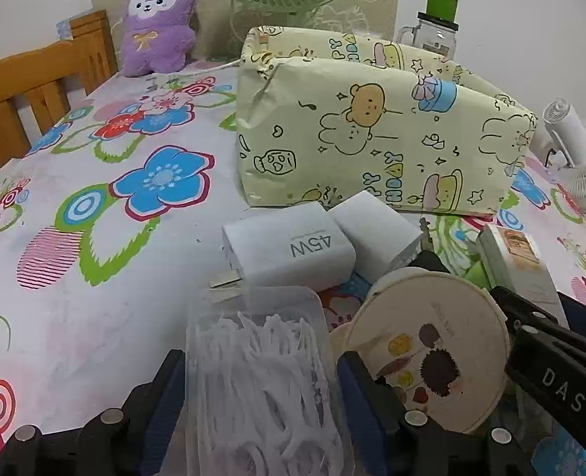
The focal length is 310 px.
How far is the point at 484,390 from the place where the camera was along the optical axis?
9.7 cm

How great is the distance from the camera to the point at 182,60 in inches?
17.66

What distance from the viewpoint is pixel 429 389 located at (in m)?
0.105

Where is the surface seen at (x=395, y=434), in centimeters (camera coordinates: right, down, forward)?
(2.8, 4.8, 6.5)

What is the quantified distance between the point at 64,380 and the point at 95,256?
0.082 meters

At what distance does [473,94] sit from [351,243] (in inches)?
4.61

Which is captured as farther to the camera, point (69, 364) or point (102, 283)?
point (102, 283)

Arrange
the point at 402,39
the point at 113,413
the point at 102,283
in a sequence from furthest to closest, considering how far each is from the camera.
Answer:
the point at 402,39, the point at 102,283, the point at 113,413

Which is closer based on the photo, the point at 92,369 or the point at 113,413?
the point at 113,413

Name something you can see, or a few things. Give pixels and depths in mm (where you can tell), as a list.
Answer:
- purple plush (155,24): 387 mm
- wooden headboard (3,109)

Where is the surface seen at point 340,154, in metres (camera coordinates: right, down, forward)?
(0.027, -0.048, 0.172)

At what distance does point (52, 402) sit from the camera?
10.1cm

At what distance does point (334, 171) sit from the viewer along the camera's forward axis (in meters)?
0.181

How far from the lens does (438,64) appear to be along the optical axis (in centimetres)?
25.9

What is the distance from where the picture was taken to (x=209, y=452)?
0.085 meters

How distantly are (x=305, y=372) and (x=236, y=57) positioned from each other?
573 mm

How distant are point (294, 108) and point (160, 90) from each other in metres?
0.330

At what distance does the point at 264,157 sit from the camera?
0.170m
